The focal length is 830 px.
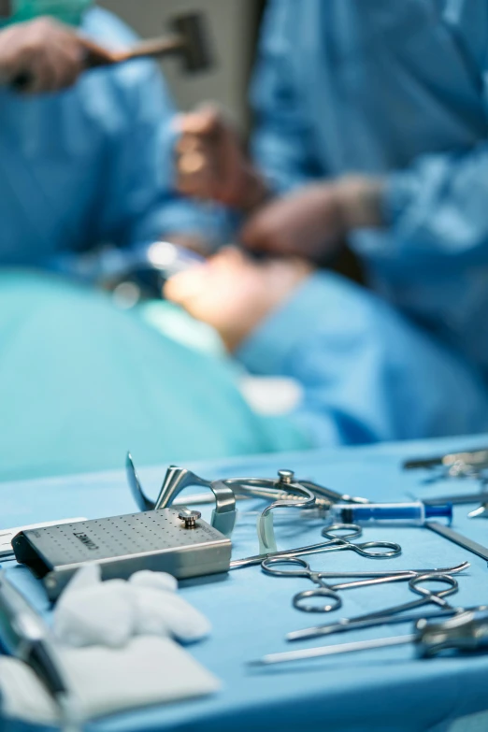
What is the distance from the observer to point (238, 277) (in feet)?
5.48

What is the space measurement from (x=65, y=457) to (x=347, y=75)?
114 centimetres

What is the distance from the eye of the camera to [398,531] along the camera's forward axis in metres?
0.70

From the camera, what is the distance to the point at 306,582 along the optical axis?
1.92 feet

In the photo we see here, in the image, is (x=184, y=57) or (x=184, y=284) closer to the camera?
(x=184, y=57)

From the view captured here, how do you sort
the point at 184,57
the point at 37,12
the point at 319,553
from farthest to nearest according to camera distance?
the point at 184,57 → the point at 37,12 → the point at 319,553

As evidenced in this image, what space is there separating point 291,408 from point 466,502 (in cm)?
57

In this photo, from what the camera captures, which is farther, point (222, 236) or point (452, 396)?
point (222, 236)

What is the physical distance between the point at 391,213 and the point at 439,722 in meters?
1.37

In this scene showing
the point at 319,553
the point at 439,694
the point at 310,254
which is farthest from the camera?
the point at 310,254

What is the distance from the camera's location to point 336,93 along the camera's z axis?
1796 mm

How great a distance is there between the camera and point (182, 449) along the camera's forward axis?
1.05 meters

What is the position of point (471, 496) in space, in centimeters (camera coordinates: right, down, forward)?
(22, 13, 80)

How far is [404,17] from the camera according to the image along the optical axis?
4.69 ft

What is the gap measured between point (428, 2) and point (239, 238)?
29.6 inches

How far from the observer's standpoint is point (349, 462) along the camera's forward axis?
3.19ft

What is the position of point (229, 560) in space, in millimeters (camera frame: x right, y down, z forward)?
(-10, 140, 596)

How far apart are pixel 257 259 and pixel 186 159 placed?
0.27 m

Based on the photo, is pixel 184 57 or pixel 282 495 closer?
pixel 282 495

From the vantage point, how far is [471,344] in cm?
171

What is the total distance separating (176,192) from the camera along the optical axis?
199cm

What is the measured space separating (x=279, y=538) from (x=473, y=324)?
1.12m

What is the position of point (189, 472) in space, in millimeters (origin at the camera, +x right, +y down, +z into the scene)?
(-46, 90, 698)
